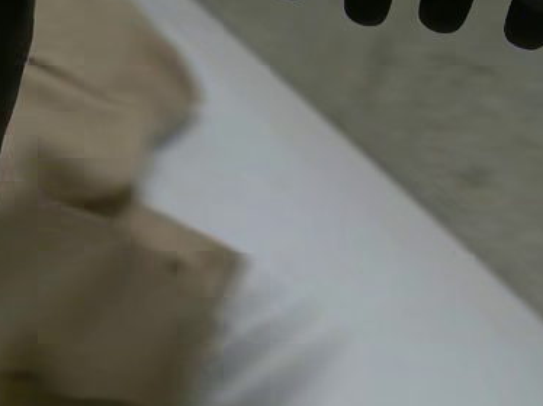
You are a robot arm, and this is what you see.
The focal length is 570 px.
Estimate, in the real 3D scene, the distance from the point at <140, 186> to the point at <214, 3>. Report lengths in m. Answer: Approximately 0.536 m
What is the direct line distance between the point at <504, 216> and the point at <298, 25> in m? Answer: Approximately 0.354 m
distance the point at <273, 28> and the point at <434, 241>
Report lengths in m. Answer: Approximately 0.358 m
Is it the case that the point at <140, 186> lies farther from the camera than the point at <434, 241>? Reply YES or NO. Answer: NO
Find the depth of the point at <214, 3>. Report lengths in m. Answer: Approximately 0.814 m
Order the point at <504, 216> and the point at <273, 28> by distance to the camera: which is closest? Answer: The point at <504, 216>
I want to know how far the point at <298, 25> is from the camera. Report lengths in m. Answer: Approximately 0.757 m
